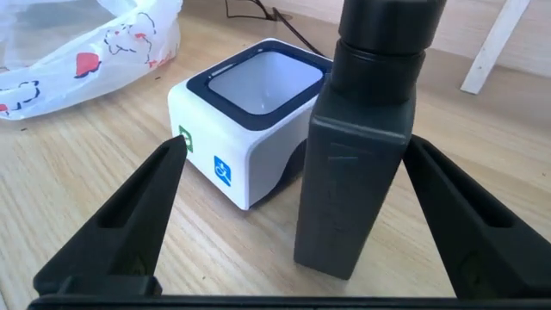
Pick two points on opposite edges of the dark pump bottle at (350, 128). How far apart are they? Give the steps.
Real span ≈ 3.2 cm
Edge pixels: (310, 118), (407, 143)
Span in the image = √((407 - 310)² + (143 - 118)²) = 100 px
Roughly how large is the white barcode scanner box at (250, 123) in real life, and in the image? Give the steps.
Real span ≈ 11.6 cm
Edge pixels: (189, 161), (323, 78)
Span in the image = √((323 - 189)² + (161 - 78)²) = 158 px
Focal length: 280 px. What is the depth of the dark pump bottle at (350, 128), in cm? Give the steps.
Distance = focal length × real span / span in the image = 280 × 3.2 / 100 = 9.0 cm
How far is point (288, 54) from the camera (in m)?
0.22
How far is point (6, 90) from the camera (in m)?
0.26
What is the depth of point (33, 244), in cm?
18.3
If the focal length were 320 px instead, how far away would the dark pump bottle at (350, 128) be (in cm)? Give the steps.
Distance = focal length × real span / span in the image = 320 × 3.2 / 100 = 10.2 cm
